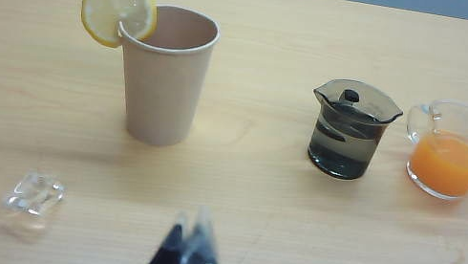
1. With the loose ice cube at (32, 195) as the reference, is the lemon slice down or up on screen?
up
2. On the image's horizontal axis, does the loose ice cube at (32, 195) fall left or right of the lemon slice?
left
3. Would the gripper fingertips overshoot the lemon slice given a forward move of 5 in?
no
